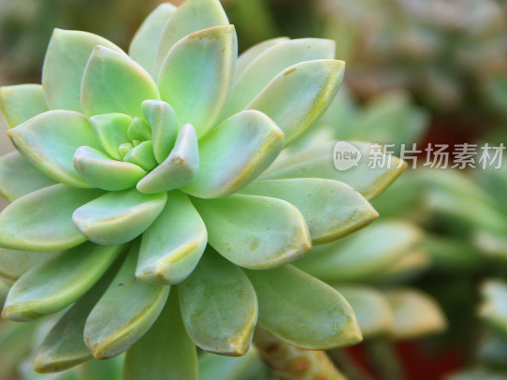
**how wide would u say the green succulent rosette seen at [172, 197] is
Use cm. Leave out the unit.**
9.4

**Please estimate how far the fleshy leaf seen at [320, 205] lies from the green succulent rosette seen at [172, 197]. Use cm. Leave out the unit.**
3.4

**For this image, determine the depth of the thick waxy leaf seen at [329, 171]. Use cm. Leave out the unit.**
25.9

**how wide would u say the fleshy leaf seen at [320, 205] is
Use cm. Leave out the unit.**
1.4

